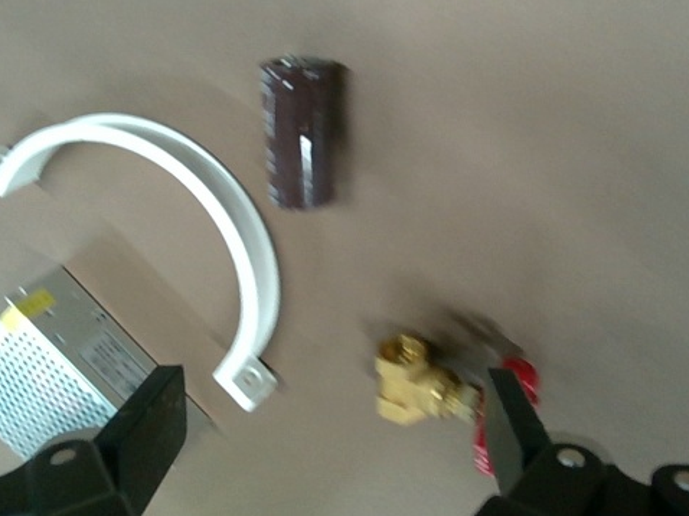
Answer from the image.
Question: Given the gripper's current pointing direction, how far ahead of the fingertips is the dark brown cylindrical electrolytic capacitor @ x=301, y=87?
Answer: roughly 70 mm

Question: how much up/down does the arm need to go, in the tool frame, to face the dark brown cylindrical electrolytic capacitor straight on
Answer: 98 mm up

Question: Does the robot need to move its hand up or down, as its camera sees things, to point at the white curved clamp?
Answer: up

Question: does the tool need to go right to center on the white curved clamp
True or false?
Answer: false

